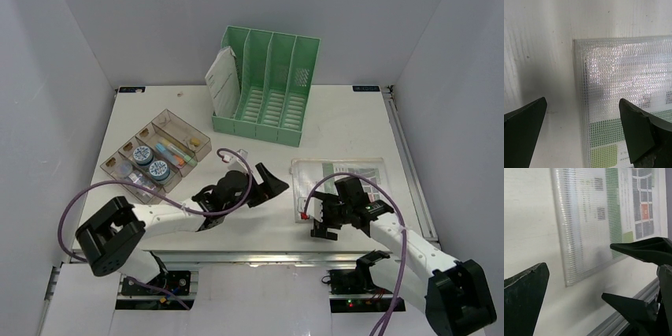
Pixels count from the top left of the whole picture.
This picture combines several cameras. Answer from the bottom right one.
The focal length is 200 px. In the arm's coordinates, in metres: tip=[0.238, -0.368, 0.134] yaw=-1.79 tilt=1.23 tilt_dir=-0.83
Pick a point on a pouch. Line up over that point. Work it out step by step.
Pouch: pixel (598, 192)
Going straight down, the gripper lands at: (512, 261)
Error right in the picture ≈ 0.139 m
Error up in the picture ≈ 0.101 m
Picture right, in the arm's axes = (cos(yaw), sin(yaw)) = (cos(-1.79), sin(-1.79)) = (-0.217, -0.976)
Picture up, in the arm's axes = (-sin(yaw), cos(yaw)) = (0.976, -0.217)
Move = error right × picture right + error up × picture up = 0.139 × (-0.217, -0.976) + 0.101 × (0.976, -0.217) = (0.068, -0.158) m
New position = tip + move = (0.238, -0.368) + (0.068, -0.158) = (0.306, -0.526) m
Length of the move = √(0.068² + (-0.158)²) = 0.172 m
Lined up to begin with (within 0.02 m)? 0.172 ≥ 0.02, so no
